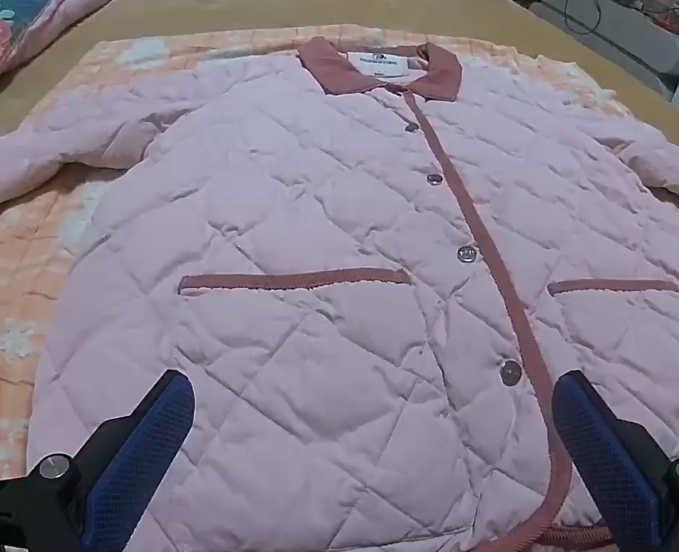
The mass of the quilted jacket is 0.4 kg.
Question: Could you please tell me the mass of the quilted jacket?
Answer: The quilted jacket has a mass of 0.4 kg.

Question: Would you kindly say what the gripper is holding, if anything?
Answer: It isn't holding anything.

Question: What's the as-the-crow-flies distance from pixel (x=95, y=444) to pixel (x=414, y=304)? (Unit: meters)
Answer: Somewhere around 0.210 m.

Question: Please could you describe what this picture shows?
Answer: A pale pink quilted jacket with darker pink trim lies spread out on a patterned orange and white cloth, with two blue gripper fingers in the foreground.

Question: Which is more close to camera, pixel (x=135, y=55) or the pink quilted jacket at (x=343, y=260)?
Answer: Pretty sure it's the pink quilted jacket at (x=343, y=260).

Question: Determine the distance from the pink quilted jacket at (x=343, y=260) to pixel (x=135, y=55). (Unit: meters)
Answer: Around 0.599 m.

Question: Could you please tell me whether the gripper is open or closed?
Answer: It is open.

